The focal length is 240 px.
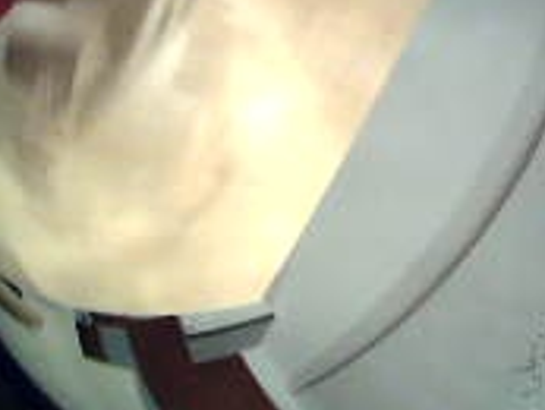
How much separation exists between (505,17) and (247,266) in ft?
2.672

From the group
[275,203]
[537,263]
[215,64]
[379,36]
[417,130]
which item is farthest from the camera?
[417,130]

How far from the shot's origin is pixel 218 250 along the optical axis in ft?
0.913

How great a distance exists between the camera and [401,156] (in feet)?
2.111

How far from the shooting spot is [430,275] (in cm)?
63.3

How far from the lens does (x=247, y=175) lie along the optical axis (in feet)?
0.706

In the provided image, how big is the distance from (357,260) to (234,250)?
661 millimetres

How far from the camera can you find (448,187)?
54.2 centimetres

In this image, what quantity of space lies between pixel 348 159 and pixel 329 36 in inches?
28.14

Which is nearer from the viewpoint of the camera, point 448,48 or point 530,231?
point 530,231

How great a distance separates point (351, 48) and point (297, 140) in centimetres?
9.5

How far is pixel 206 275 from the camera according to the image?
0.305m

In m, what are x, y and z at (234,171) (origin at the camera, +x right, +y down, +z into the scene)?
(-0.032, -0.026, 0.207)

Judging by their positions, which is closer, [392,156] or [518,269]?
[518,269]

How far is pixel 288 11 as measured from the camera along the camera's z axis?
0.120 meters

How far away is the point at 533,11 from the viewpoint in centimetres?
20.1

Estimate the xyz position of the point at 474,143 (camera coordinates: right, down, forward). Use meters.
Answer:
(0.510, -0.110, 0.458)

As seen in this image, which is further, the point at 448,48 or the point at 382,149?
the point at 382,149

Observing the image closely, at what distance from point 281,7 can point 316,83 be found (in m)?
0.070

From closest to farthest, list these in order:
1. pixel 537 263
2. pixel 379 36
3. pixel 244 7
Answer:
pixel 244 7 < pixel 379 36 < pixel 537 263

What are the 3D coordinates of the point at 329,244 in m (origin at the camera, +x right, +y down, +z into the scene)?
(0.207, 0.157, 0.948)

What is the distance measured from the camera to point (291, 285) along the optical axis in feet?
3.880

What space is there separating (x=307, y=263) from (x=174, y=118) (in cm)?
98.6
